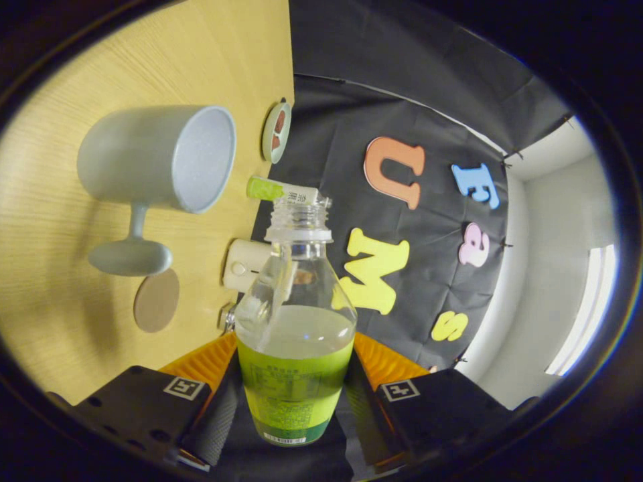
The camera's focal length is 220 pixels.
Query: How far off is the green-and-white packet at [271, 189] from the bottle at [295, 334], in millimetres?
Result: Roughly 437mm.
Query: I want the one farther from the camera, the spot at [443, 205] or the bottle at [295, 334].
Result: The spot at [443, 205] is the farther one.
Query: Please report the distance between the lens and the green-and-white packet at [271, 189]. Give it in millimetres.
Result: I'd say 470mm.
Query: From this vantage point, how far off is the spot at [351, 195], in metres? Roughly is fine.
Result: The camera is 0.78m from the spot at [351, 195].
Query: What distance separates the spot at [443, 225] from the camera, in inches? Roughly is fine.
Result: Estimated at 34in.
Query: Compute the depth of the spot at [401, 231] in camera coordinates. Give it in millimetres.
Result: 836mm from the camera.
